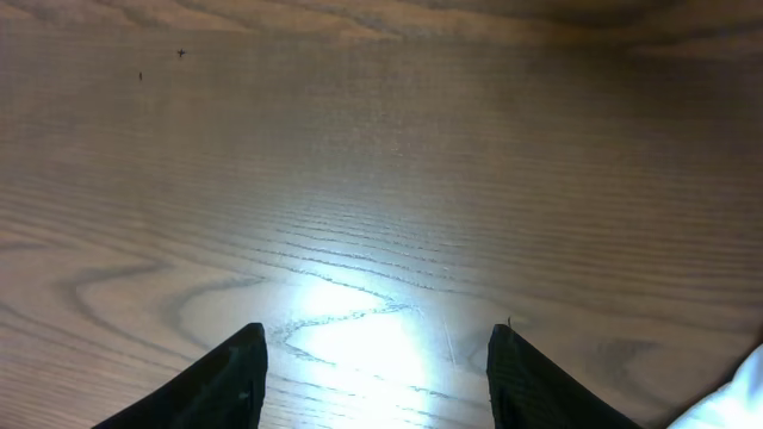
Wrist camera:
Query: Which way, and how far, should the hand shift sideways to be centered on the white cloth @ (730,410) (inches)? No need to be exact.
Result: Right: 9 in
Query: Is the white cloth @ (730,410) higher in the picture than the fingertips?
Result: No
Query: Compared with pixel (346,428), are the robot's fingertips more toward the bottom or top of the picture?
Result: Top
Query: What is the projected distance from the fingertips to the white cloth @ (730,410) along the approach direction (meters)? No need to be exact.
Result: About 0.10 m
